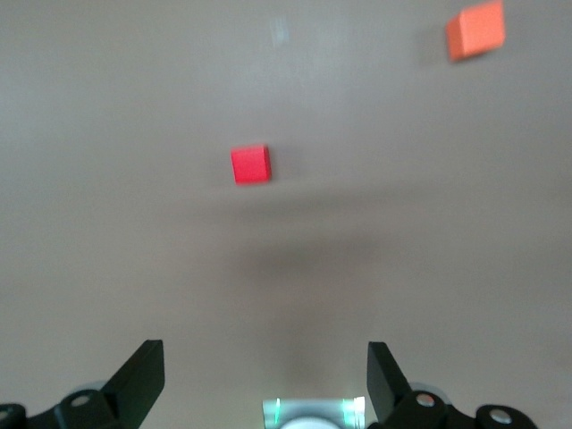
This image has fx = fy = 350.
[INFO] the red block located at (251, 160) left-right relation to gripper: Left
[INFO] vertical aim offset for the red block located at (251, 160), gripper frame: Up: 115 mm
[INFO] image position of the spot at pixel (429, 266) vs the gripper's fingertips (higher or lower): Higher
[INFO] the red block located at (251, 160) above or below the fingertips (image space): Above
